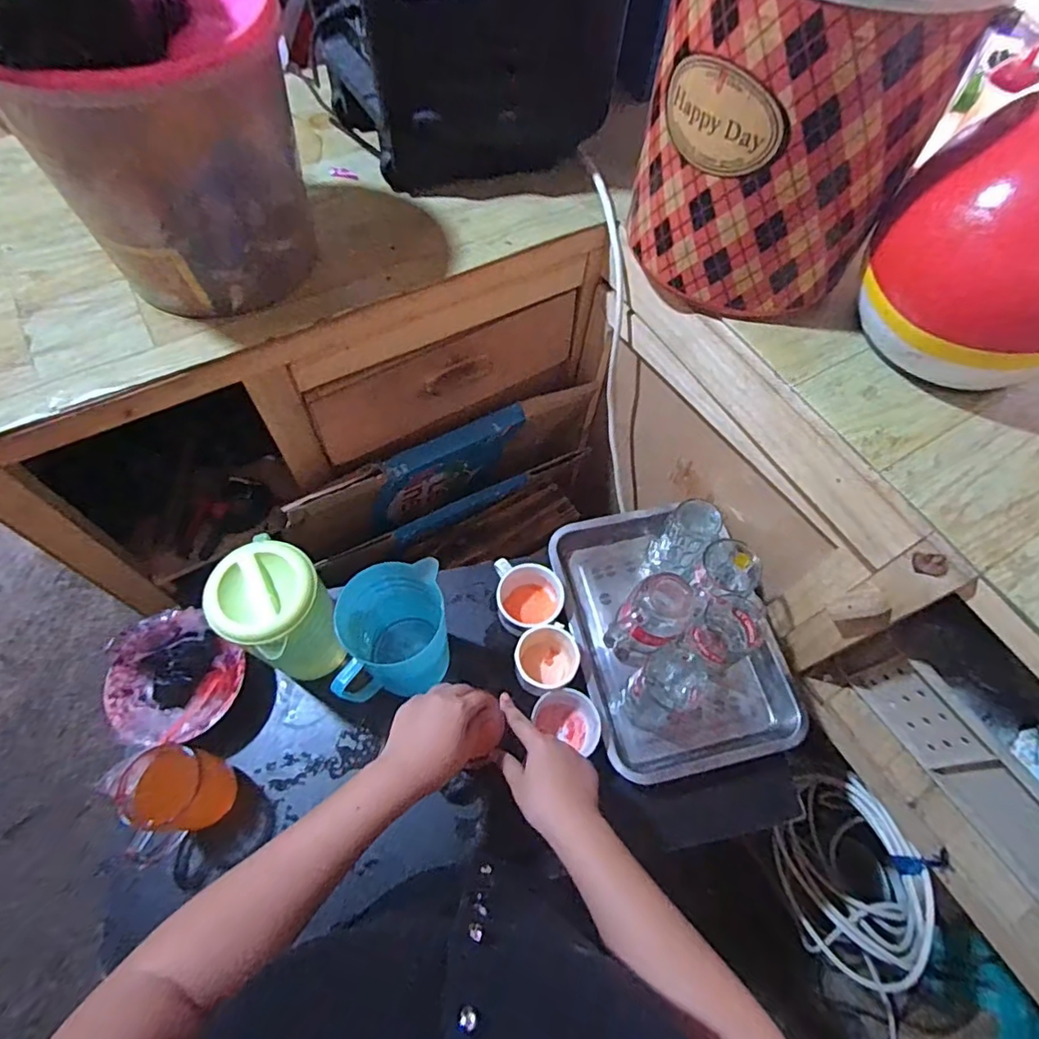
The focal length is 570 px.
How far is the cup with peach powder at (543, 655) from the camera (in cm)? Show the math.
Endpoints: (545, 624), (545, 692)
True size ≈ 8.5 cm
Size in pixels = 692 − 624 = 68 px
Depth = focal length × true size ÷ size in pixels = 570 × 8.5 ÷ 68 = 71.2 cm
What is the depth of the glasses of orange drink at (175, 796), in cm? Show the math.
Endpoints: (122, 819), (228, 763)
True size ≈ 13.0 cm
Size in pixels = √((228 − 122)² + (819 − 763)²) = 120 px
Depth = focal length × true size ÷ size in pixels = 570 × 13.0 ÷ 120 = 61.8 cm
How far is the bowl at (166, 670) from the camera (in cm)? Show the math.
Endpoints: (104, 678), (244, 678)
True size ≈ 16.8 cm
Size in pixels = 244 − 104 = 140 px
Depth = focal length × true size ÷ size in pixels = 570 × 16.8 ÷ 140 = 68.4 cm
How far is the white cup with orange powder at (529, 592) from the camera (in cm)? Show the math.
Endpoints: (518, 564), (518, 636)
True size ≈ 9.5 cm
Size in pixels = 636 − 564 = 72 px
Depth = focal length × true size ÷ size in pixels = 570 × 9.5 ÷ 72 = 75.2 cm
